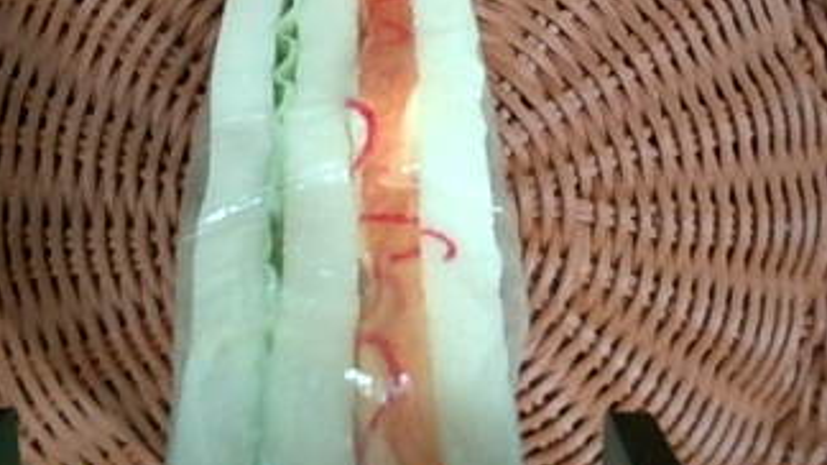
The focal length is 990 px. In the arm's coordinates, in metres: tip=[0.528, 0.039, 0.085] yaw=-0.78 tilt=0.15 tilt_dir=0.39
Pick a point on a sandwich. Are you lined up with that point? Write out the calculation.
Sandwich: pixel (348, 325)
Going straight down, the gripper lands at: (318, 425)
Offset right in the picture ≈ 0.006 m
Offset up in the picture ≈ 0.020 m
Picture right, in the arm's axes = (cos(yaw), sin(yaw)) = (cos(-0.78), sin(-0.78)) = (0.711, -0.703)
Picture up, in the arm's axes = (-sin(yaw), cos(yaw)) = (0.703, 0.711)
Move = offset right × picture right + offset up × picture up = 0.006 × (0.711, -0.703) + 0.020 × (0.703, 0.711) = (0.018, 0.010) m
Goal = tip + move = (0.528, 0.039) + (0.018, 0.010) = (0.546, 0.049) m
Distance to move = √(0.018² + 0.010²) = 0.021 m
Lined up (within 0.02 m)? 0.021 ≥ 0.02, so no
